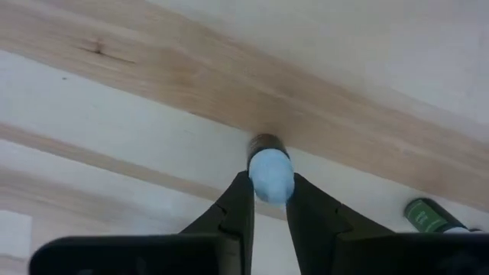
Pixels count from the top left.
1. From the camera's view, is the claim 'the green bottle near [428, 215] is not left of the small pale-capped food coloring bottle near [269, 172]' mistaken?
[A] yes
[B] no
B
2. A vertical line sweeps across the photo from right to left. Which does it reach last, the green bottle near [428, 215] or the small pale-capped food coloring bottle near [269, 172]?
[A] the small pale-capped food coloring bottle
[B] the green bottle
A
